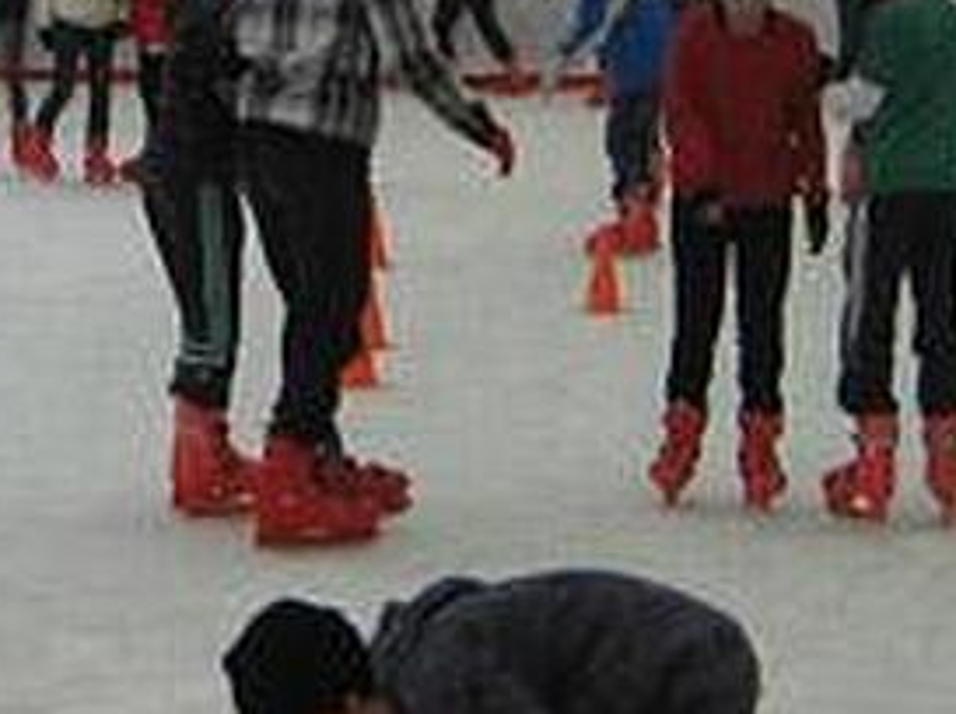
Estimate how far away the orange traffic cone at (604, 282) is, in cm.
1333.2
